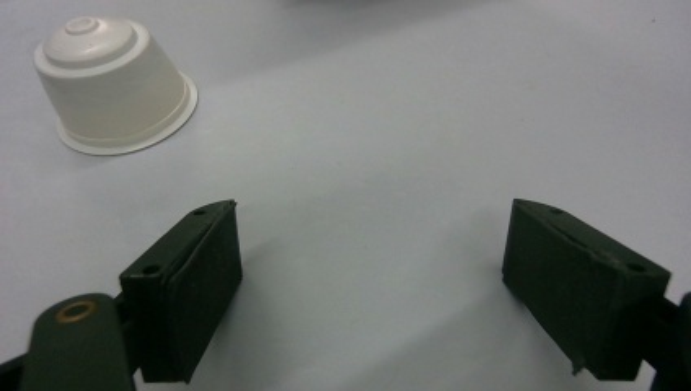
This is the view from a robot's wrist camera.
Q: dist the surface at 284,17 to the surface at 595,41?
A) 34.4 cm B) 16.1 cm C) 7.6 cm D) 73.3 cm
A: B
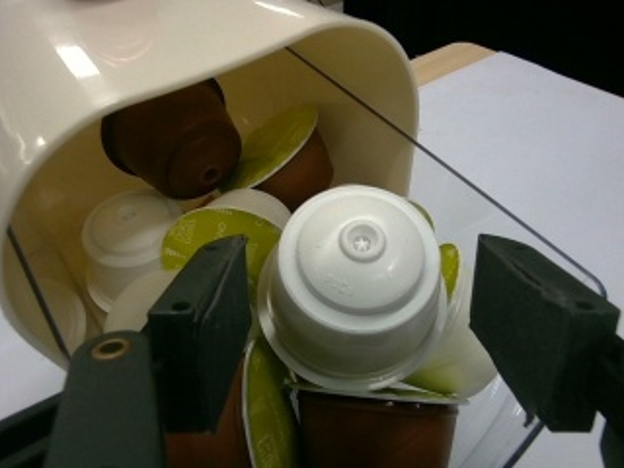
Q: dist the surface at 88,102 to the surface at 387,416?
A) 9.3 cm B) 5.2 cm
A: A
